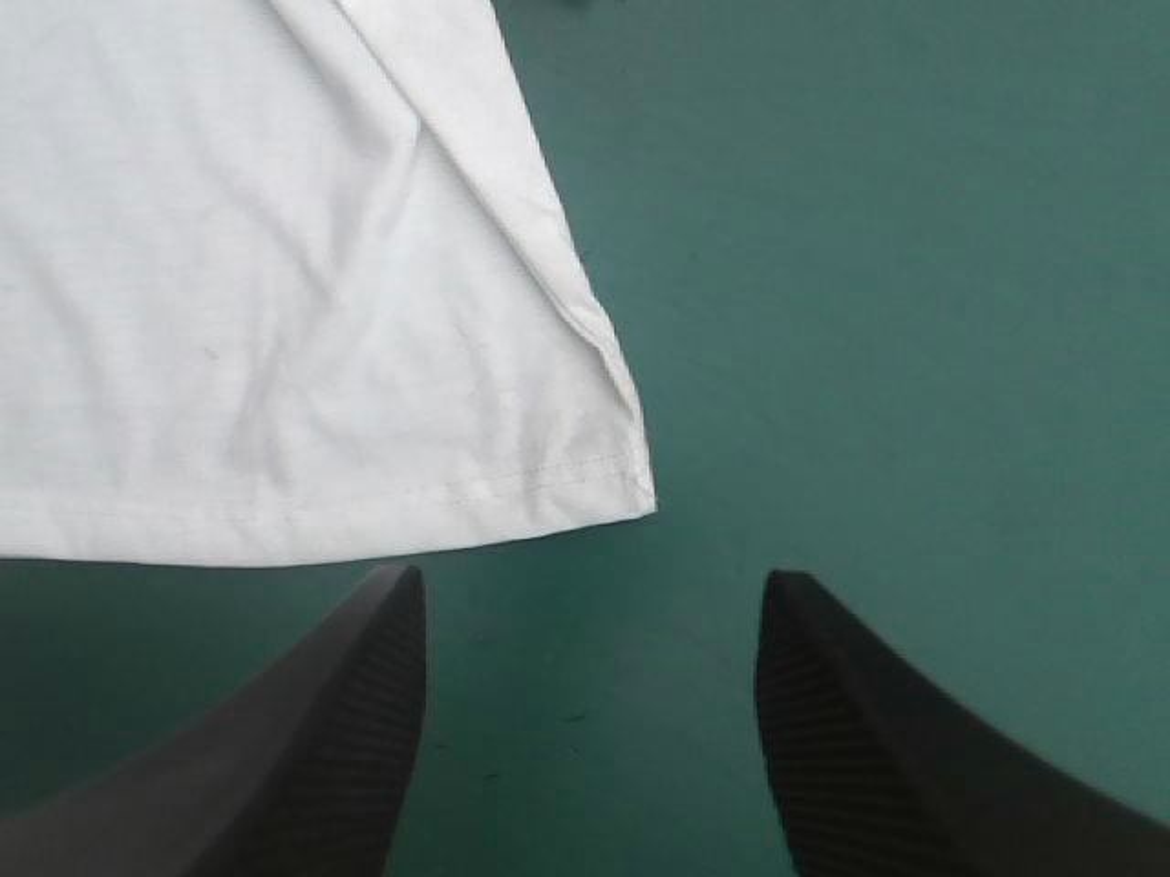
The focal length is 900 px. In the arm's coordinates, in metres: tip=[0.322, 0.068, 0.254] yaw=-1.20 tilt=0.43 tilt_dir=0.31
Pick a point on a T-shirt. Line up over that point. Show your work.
T-shirt: pixel (276, 327)
Spot straight below the gripper: (568, 532)
Offset right in the image ≈ -0.096 m
Offset up in the image ≈ 0.064 m
Image right, in the arm's axes = (cos(yaw), sin(yaw)) = (cos(-1.20), sin(-1.20)) = (0.362, -0.932)
Image up, in the arm's axes = (-sin(yaw), cos(yaw)) = (0.932, 0.362)
Move = offset right × image right + offset up × image up = -0.096 × (0.362, -0.932) + 0.064 × (0.932, 0.362) = (0.025, 0.113) m
New position = tip + move = (0.322, 0.068) + (0.025, 0.113) = (0.347, 0.181) m
Length of the move = √(0.025² + 0.113²) = 0.116 m
Lined up before the move (within 0.02 m)? 0.116 ≥ 0.02, so no
